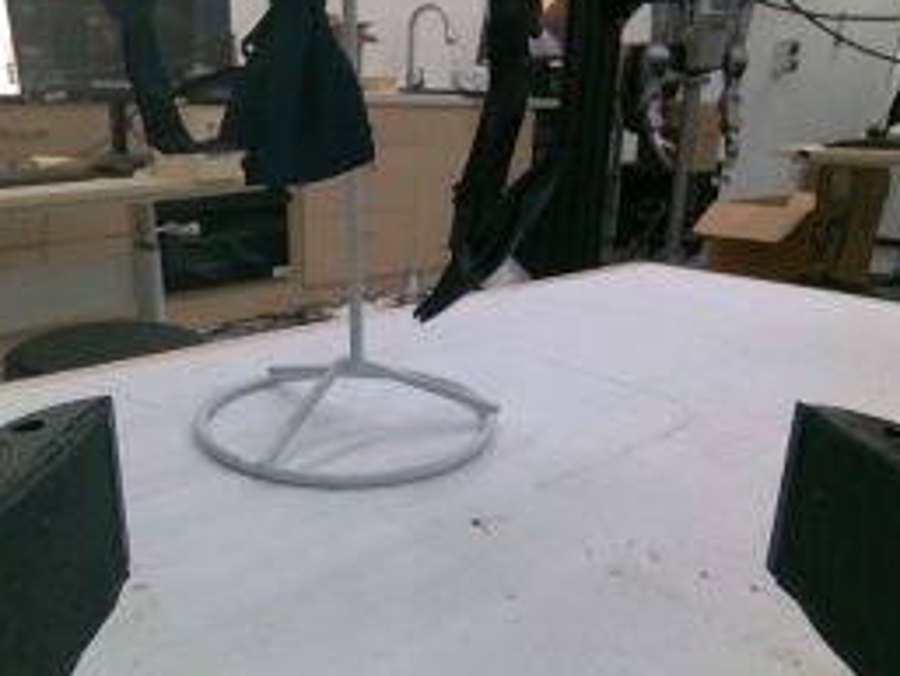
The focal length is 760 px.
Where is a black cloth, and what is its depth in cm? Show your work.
Pixel: (295, 120)
Endpoints: (232, 95), (351, 66)
Size in pixels = √((351 - 232)² + (95 - 66)²) = 122 px
Physical size ≈ 3.8 cm
Distance from the camera = focal length · physical size / size in pixels = 760 · 3.8 / 122 = 23.7 cm
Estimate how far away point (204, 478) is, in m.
0.30
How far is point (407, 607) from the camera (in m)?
0.22
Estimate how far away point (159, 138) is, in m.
0.27
